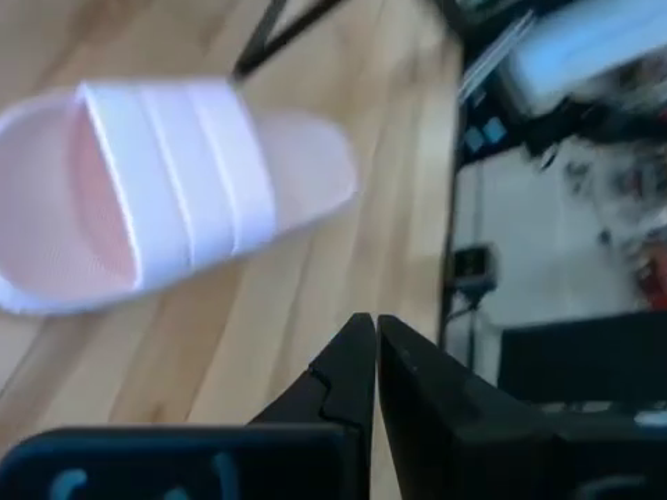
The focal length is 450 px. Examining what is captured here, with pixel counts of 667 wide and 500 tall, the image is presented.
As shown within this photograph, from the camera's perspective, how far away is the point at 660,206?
2.503 meters

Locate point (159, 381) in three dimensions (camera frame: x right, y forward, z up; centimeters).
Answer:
(-8.3, 21.3, -6.3)

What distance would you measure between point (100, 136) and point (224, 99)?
6.3cm

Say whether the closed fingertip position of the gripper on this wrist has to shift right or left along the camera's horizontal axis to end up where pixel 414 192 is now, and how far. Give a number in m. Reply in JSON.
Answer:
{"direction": "right", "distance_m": 0.062}

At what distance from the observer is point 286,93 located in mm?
303

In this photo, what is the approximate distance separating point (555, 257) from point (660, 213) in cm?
75.9

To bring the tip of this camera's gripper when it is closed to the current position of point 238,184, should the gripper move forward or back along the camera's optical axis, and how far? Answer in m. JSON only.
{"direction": "forward", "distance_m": 0.107}

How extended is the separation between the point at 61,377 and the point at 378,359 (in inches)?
6.23

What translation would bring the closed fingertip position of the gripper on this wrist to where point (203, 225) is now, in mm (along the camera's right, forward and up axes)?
(-69, 95, 31)

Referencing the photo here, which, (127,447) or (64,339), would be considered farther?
(64,339)

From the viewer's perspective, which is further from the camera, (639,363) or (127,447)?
(639,363)

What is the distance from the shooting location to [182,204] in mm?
200

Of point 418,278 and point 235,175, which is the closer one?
point 235,175

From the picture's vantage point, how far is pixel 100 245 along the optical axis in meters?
0.202

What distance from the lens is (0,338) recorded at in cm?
17.1

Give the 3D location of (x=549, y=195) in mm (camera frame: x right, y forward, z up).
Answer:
(1149, 2383, 292)

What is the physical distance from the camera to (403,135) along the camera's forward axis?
40.2cm

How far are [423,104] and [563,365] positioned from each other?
0.567m

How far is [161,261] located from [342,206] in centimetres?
16.0

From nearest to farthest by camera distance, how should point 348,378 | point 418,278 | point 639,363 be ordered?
point 348,378 → point 418,278 → point 639,363

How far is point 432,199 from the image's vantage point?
423 millimetres

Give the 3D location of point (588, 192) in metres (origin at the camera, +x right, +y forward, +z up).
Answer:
(1.498, 2.627, 0.339)

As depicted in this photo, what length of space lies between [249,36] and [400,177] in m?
0.170

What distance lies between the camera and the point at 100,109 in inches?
7.35

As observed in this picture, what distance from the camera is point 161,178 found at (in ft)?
0.647

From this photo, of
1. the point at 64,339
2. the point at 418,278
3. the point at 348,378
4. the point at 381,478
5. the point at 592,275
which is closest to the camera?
the point at 348,378

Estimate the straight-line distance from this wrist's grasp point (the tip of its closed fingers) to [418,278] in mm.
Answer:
287
